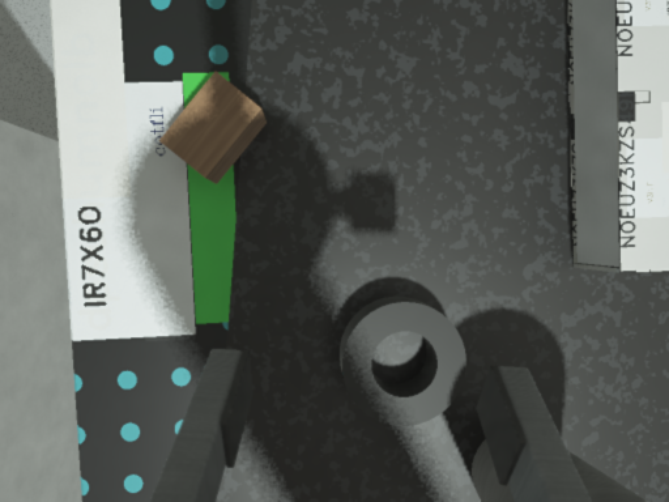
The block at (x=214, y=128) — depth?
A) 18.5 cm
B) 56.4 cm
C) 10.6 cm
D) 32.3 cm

A)

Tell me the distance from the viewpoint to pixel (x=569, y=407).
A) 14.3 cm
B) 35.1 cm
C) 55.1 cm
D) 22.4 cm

D)

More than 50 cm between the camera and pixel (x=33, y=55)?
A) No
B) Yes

B)

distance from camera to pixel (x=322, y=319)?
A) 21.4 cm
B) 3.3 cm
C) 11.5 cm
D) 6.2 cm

A)

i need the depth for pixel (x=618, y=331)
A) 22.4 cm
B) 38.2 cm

A)

